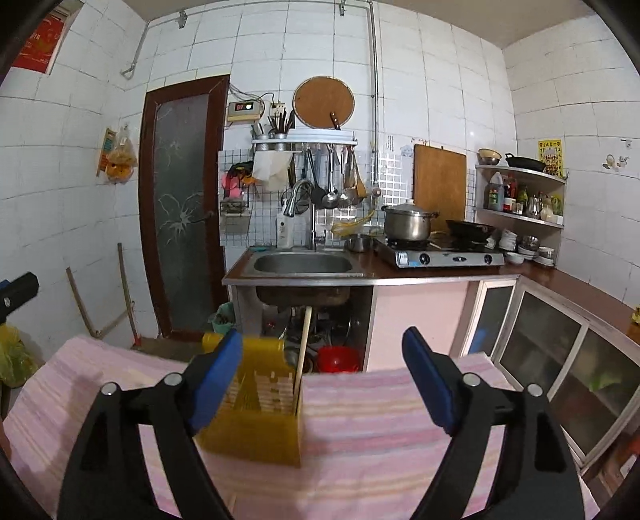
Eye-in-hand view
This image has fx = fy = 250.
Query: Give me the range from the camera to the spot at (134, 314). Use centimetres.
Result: ~153 centimetres.
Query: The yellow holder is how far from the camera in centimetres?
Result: ~21 centimetres.
